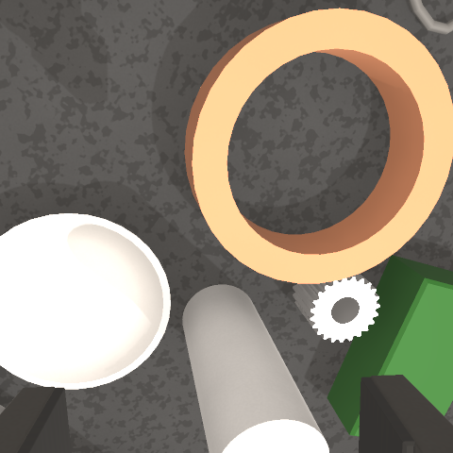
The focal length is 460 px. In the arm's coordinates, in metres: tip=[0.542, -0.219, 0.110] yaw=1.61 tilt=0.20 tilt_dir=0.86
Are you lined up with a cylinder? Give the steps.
Cylinder: pixel (243, 379)
Spot straight below the gripper: (171, 245)
Error right in the picture ≈ 0.016 m
Error up in the picture ≈ -0.021 m
Picture right, in the arm's axes = (cos(yaw), sin(yaw)) = (cos(1.61), sin(1.61)) = (-0.039, 0.999)
Picture up, in the arm's axes = (-sin(yaw), cos(yaw)) = (-0.999, -0.039)
Move = error right * picture right + error up * picture up = 0.016 * (-0.039, 0.999) + (-0.021) * (-0.999, -0.039) = (0.020, 0.017) m
Goal = tip + move = (0.542, -0.219) + (0.020, 0.017) = (0.562, -0.202) m
Length of the move = sqrt(0.020^2 + 0.017^2) = 0.026 m
Lined up (within 0.02 m)? 0.026 >= 0.02, so no
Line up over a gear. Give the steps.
Gear: pixel (343, 311)
Spot straight below the gripper: (171, 245)
Error right in the picture ≈ 0.074 m
Error up in the picture ≈ -0.033 m
Picture right, in the arm's axes = (cos(yaw), sin(yaw)) = (cos(1.61), sin(1.61)) = (-0.039, 0.999)
Picture up, in the arm's axes = (-sin(yaw), cos(yaw)) = (-0.999, -0.039)
Move = error right * picture right + error up * picture up = 0.074 * (-0.039, 0.999) + (-0.033) * (-0.999, -0.039) = (0.030, 0.075) m
Goal = tip + move = (0.542, -0.219) + (0.030, 0.075) = (0.572, -0.144) m
Length of the move = sqrt(0.030^2 + 0.075^2) = 0.081 m
Lined up before the move (within 0.02 m)? 0.081 >= 0.02, so no
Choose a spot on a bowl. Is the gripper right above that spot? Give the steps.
Bowl: pixel (69, 301)
Spot straight below the gripper: (171, 245)
Error right in the picture ≈ -0.045 m
Error up in the picture ≈ -0.019 m
Picture right, in the arm's axes = (cos(yaw), sin(yaw)) = (cos(1.61), sin(1.61)) = (-0.039, 0.999)
Picture up, in the arm's axes = (-sin(yaw), cos(yaw)) = (-0.999, -0.039)
Move = error right * picture right + error up * picture up = -0.045 * (-0.039, 0.999) + (-0.019) * (-0.999, -0.039) = (0.021, -0.044) m
Goal = tip + move = (0.542, -0.219) + (0.021, -0.044) = (0.563, -0.263) m
Length of the move = sqrt(0.021^2 + (-0.044)^2) = 0.049 m
Lined up (within 0.02 m)? 0.049 >= 0.02, so no
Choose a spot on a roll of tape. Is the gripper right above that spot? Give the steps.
Roll of tape: pixel (404, 168)
Spot straight below the gripper: (171, 245)
Error right in the picture ≈ 0.095 m
Error up in the picture ≈ 0.029 m
Picture right, in the arm's axes = (cos(yaw), sin(yaw)) = (cos(1.61), sin(1.61)) = (-0.039, 0.999)
Picture up, in the arm's axes = (-sin(yaw), cos(yaw)) = (-0.999, -0.039)
Move = error right * picture right + error up * picture up = 0.095 * (-0.039, 0.999) + 0.029 * (-0.999, -0.039) = (-0.033, 0.094) m
Goal = tip + move = (0.542, -0.219) + (-0.033, 0.094) = (0.509, -0.125) m
Length of the move = sqrt((-0.033)^2 + 0.094^2) = 0.100 m
Lined up (within 0.02 m)? 0.100 >= 0.02, so no
